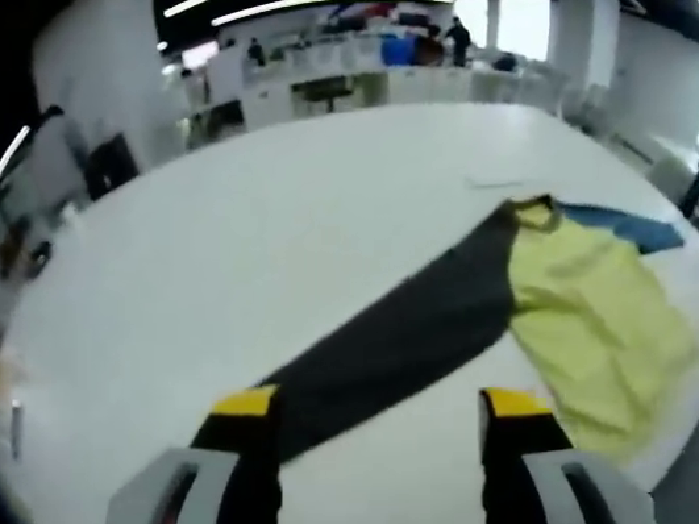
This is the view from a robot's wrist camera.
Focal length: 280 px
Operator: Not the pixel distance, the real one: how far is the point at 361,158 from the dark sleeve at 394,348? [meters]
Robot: 0.458
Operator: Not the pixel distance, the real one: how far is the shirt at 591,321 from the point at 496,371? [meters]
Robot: 0.160
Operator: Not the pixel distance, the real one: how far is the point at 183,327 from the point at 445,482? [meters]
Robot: 0.370
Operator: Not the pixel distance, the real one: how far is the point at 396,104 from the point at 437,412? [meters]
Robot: 2.397
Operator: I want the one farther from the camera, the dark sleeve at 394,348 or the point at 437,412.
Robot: dark sleeve at 394,348
